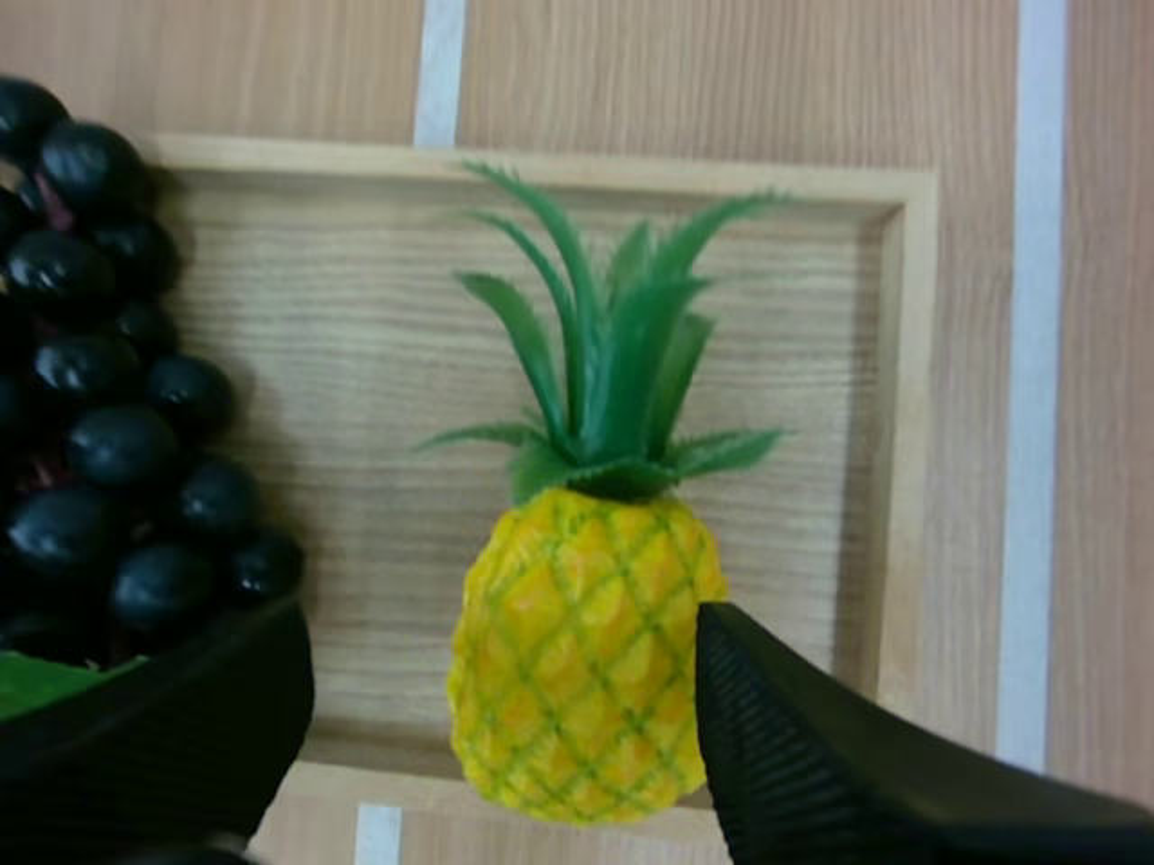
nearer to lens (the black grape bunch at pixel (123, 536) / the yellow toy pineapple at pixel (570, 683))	yellow toy pineapple
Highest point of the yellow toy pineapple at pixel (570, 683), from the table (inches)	2.9
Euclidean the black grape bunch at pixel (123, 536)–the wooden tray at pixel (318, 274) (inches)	3.2
